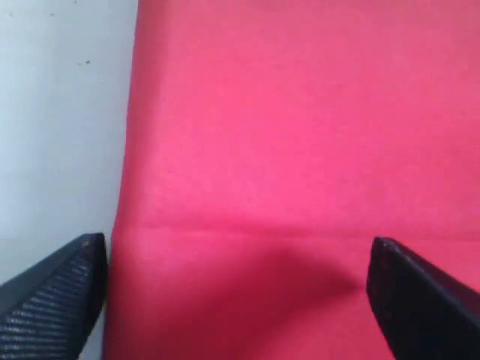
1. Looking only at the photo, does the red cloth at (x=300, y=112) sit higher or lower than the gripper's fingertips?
higher
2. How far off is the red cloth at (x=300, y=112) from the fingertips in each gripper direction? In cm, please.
right 2.2 centimetres, up 4.0 centimetres and forward 3.9 centimetres
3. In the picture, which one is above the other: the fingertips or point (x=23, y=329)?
the fingertips
